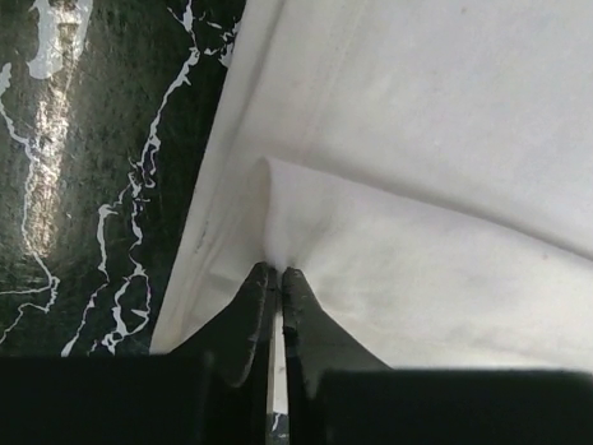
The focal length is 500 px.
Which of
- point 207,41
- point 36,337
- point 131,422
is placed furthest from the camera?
point 36,337

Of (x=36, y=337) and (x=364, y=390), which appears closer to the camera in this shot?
(x=364, y=390)

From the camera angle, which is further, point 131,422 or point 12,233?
point 12,233

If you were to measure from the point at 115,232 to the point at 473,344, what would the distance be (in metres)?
0.131

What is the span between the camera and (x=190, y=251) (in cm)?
15.2

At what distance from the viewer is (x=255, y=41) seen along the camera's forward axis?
13.0cm

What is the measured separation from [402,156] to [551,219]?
6.1 cm

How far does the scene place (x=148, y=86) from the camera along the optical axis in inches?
5.15

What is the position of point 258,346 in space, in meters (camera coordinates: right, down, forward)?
(-0.007, 0.022, 0.089)

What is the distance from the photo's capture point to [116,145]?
0.445 ft

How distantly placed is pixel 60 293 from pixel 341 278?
0.288 ft

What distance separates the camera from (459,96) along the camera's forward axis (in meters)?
0.147

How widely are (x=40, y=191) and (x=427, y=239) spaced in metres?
0.118

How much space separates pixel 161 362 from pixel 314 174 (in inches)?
4.63

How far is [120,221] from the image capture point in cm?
14.5

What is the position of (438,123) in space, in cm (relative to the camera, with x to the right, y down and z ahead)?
(4.2, -3.0, 14.9)

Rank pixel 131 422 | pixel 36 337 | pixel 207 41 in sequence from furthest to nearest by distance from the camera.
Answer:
pixel 36 337
pixel 207 41
pixel 131 422

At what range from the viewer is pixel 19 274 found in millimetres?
146

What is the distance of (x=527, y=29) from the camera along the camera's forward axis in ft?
0.466

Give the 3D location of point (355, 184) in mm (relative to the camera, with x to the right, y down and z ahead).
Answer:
(18, -12, 151)

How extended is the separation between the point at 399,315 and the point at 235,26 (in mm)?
107

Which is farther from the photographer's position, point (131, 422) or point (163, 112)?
point (163, 112)

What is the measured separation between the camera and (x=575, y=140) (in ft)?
0.523
